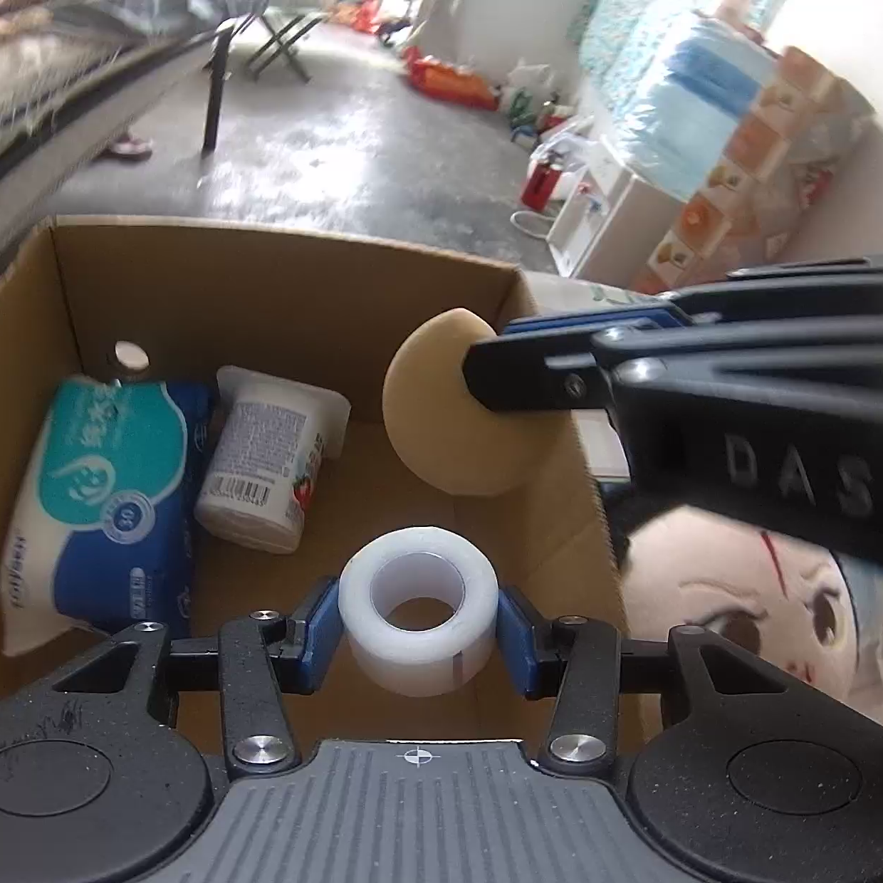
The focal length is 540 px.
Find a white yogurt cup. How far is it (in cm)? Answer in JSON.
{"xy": [266, 471], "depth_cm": 20.5}
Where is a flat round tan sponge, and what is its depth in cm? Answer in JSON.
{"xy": [441, 421], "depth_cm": 14.1}
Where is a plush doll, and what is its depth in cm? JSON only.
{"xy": [740, 592], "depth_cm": 15.9}
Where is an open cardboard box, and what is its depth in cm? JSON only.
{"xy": [291, 285], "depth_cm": 21.4}
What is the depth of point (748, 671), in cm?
7.5
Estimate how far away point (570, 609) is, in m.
0.166
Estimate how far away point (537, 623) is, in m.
0.108
